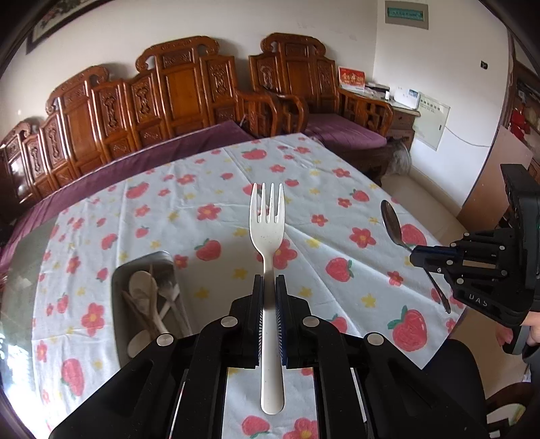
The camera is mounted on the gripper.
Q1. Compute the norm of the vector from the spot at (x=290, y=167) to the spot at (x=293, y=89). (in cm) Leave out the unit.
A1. 103.1

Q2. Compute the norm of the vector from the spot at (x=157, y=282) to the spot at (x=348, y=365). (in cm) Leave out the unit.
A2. 33.9

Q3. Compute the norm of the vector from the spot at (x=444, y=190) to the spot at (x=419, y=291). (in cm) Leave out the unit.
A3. 159.2

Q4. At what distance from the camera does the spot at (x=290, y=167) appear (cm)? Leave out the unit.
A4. 57.4

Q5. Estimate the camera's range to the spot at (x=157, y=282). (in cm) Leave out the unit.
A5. 30.9

